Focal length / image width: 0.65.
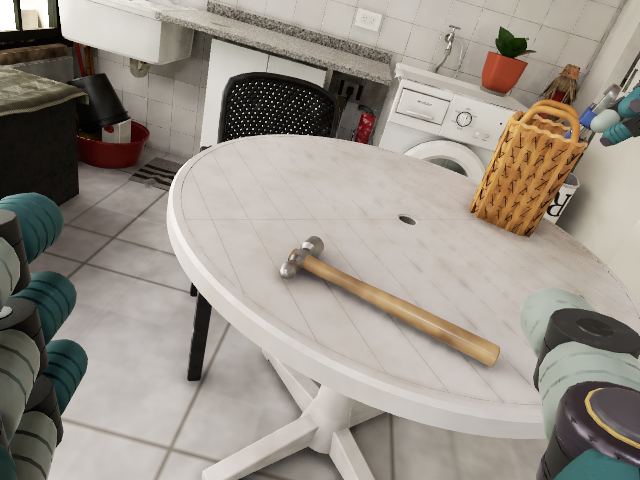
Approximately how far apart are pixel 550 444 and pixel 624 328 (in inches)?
2.65

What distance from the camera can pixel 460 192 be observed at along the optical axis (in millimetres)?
1101

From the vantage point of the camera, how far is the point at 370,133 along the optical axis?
2065mm

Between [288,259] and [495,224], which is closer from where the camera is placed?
[288,259]

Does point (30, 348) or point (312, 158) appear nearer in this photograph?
point (30, 348)

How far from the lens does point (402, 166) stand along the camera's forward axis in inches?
45.90

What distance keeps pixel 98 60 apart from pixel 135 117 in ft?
1.15

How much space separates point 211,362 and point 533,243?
1.00 m

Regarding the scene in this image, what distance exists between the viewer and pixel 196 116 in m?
2.51

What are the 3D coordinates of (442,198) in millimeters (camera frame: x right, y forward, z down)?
(297, 1029, -101)

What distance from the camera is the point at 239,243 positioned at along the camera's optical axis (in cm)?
64.2

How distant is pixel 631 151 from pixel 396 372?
178.4 cm

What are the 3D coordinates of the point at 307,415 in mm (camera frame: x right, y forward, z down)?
(-34, 1158, 479)

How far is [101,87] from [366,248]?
201.2 centimetres

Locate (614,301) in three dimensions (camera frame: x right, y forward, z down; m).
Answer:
(0.548, 0.791, 0.114)

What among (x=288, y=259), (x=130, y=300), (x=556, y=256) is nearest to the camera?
(x=288, y=259)

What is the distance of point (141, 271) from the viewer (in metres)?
1.64

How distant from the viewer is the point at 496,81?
1968 mm

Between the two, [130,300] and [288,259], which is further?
[130,300]

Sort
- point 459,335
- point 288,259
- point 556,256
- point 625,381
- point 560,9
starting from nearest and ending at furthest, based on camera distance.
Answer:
1. point 625,381
2. point 459,335
3. point 288,259
4. point 556,256
5. point 560,9

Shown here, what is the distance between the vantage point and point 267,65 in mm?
1908

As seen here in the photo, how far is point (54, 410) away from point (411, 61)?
235.8cm

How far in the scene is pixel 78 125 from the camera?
2.20 meters
